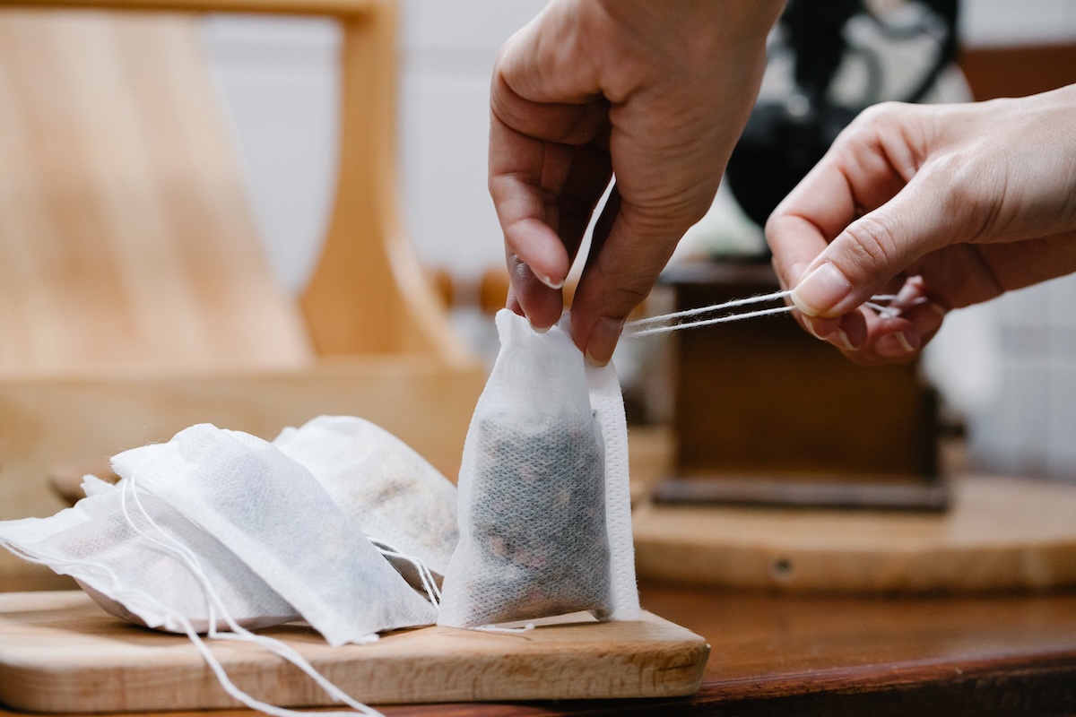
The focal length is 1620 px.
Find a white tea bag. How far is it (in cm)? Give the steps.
Pixel: (280, 530)
Edge pixels: (144, 446), (429, 624)
Size in pixels = √((429 − 144)² + (624 − 446)²) = 336 px
True size ≈ 9.2 cm
Distance from the camera = focal length × true size ÷ size in pixels = 1620 × 9.2 ÷ 336 = 44.4 cm
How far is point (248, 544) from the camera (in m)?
0.44
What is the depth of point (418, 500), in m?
0.50
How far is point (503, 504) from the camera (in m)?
0.46
